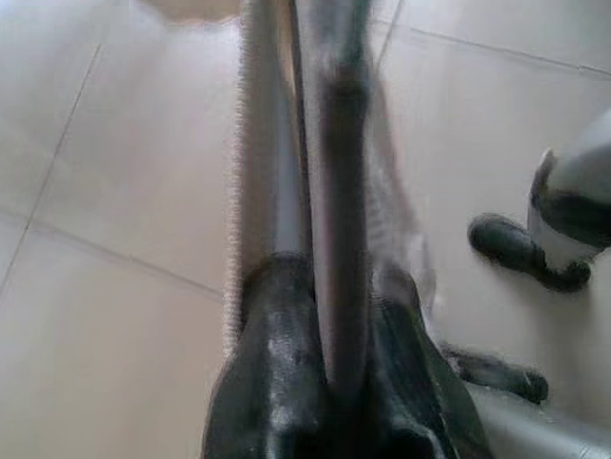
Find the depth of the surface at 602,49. 88.0 centimeters
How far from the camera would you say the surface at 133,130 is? 91.8 centimeters
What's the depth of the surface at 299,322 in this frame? 6.7 centimeters
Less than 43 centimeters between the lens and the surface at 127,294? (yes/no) No
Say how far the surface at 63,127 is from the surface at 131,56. 19.9 centimeters
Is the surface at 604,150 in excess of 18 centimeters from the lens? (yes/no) Yes
